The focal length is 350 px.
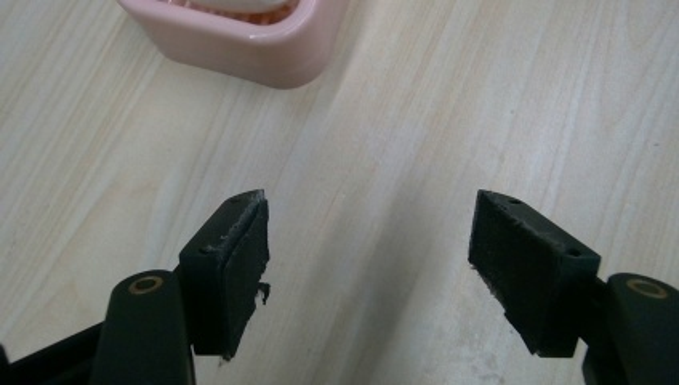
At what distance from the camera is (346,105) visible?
0.497 feet

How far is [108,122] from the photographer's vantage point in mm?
156

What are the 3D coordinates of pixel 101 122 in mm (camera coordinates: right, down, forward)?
(-108, -32, 156)

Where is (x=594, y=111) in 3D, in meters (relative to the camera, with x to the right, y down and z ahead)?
(0.108, -0.034, 0.145)

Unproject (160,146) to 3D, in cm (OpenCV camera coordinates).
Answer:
(-7.9, -2.0, 15.3)

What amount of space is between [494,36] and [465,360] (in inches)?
5.38

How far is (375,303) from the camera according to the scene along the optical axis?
13.8cm

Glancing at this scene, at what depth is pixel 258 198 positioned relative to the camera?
0.303 ft

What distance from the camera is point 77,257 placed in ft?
0.483

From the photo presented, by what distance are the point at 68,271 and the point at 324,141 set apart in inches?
4.81

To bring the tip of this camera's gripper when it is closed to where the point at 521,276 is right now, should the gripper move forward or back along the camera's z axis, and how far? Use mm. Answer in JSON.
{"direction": "back", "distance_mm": 36}

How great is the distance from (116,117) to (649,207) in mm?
230

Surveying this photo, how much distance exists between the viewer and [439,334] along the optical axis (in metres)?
0.135

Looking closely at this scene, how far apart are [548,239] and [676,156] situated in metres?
0.120

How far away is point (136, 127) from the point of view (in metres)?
0.155

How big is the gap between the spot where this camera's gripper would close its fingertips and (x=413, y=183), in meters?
0.039

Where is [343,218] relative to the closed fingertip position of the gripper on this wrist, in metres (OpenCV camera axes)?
(-0.008, 0.003, 0.031)

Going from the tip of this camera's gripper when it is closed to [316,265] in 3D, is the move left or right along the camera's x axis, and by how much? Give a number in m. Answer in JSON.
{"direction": "left", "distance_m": 0.019}

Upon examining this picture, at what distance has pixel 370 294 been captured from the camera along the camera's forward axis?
0.456 ft

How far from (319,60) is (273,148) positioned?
0.138 ft

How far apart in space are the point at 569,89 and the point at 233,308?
0.158m

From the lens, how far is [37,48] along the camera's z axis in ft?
0.540
